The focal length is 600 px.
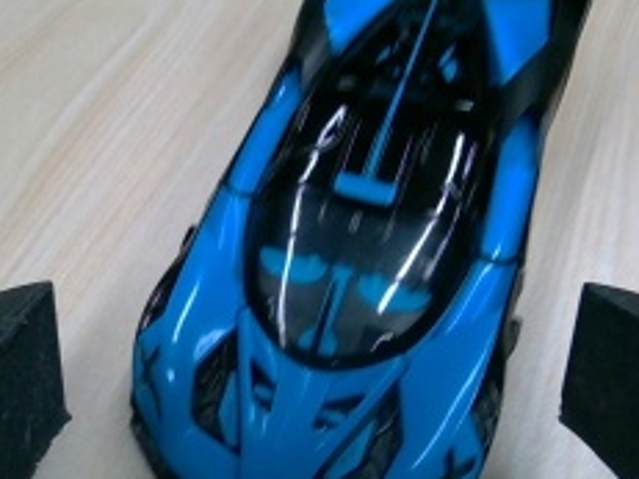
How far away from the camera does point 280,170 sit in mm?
128

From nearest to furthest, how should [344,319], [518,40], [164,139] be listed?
[344,319] → [518,40] → [164,139]

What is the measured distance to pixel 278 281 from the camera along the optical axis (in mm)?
116

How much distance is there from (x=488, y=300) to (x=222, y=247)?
51 mm

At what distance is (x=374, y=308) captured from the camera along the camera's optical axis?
0.113m

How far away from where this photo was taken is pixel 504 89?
0.137m

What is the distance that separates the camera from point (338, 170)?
12.7 cm

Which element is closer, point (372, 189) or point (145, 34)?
point (372, 189)

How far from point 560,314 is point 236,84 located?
10.7cm

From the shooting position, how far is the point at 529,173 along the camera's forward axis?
12.8 cm

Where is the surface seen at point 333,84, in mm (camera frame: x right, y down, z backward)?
(3, -35, -139)

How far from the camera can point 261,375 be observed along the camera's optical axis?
0.108 meters

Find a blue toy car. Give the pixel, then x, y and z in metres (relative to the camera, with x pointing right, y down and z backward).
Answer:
[352,272], at (0.006, 0.006, -0.116)

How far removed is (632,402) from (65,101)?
0.531 ft

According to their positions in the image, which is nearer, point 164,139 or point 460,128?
point 460,128

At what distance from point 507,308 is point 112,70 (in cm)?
13.5

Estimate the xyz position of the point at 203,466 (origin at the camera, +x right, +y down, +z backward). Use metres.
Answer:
(-0.021, 0.041, -0.105)

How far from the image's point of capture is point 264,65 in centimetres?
18.1
